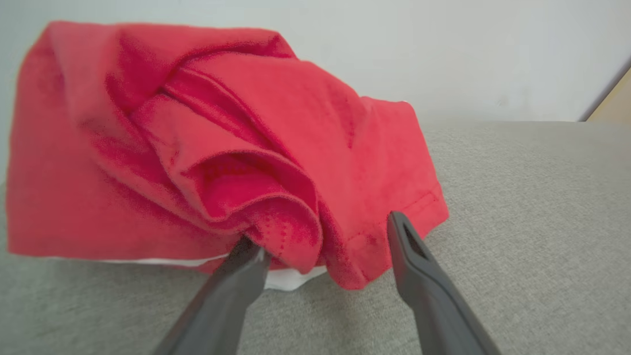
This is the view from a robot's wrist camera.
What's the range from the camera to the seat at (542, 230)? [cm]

roughly 15.1 cm

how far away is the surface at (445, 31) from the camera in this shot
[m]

roughly 0.492 m

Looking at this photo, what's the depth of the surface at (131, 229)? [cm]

roughly 8.9 cm

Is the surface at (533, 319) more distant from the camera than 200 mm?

no

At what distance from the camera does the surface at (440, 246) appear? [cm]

roughly 13.8 cm

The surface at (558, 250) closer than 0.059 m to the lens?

no

